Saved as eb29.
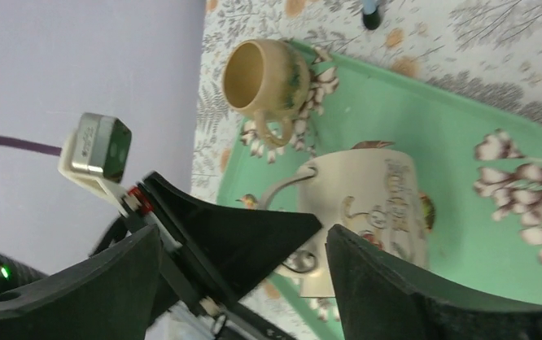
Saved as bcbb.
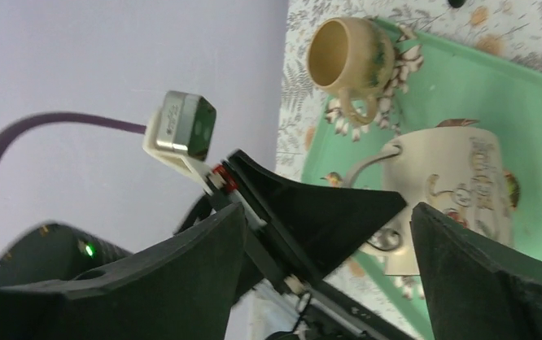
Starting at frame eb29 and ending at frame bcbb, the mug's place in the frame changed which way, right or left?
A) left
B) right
B

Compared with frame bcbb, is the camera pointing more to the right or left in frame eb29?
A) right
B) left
A

